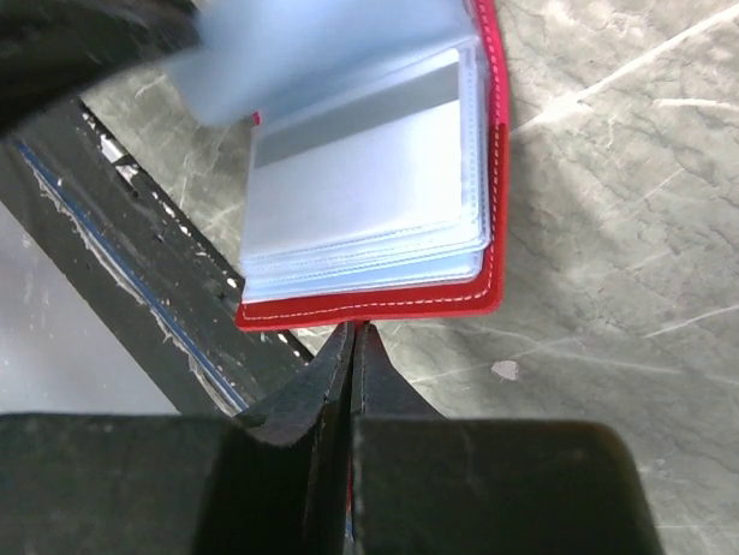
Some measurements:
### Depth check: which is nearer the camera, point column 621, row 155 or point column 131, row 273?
point column 621, row 155

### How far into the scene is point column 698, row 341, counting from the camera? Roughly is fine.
14 centimetres

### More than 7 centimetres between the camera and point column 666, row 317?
yes

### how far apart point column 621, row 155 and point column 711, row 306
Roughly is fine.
5 centimetres

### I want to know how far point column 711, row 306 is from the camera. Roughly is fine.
14 centimetres

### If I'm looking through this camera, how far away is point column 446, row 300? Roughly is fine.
13 centimetres

